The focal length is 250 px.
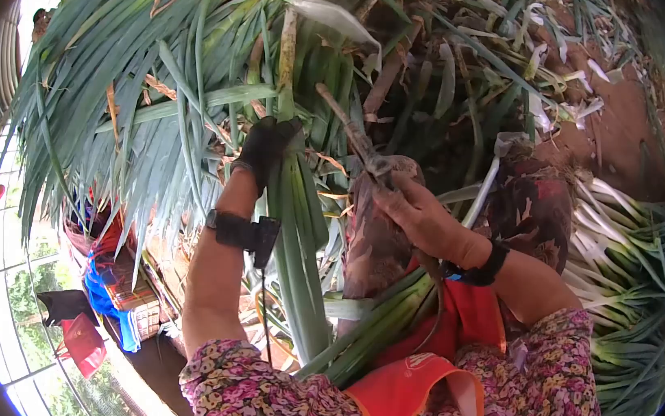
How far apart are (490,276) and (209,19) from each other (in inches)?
25.68

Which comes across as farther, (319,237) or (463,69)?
(463,69)

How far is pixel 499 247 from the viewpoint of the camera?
23.2 centimetres

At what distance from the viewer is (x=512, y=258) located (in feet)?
0.73

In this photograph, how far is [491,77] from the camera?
0.50m

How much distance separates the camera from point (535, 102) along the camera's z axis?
502mm

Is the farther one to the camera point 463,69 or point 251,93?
point 463,69

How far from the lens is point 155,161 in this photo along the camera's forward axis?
412 mm

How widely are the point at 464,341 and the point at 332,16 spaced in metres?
0.62

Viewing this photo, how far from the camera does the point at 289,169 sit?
354 mm

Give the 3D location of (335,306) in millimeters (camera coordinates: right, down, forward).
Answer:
(4, 143, 344)

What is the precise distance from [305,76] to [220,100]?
0.562ft

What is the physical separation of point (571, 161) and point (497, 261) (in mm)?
664

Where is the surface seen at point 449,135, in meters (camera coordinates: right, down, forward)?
(0.320, -0.200, 0.614)

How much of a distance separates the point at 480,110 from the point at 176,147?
29.04 inches

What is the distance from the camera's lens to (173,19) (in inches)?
11.45

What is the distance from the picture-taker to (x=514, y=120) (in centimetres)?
54.4

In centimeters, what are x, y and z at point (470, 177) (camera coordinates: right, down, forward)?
(35.1, -7.6, 56.7)

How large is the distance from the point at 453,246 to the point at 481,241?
3.4 cm

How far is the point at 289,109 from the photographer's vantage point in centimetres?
36.5
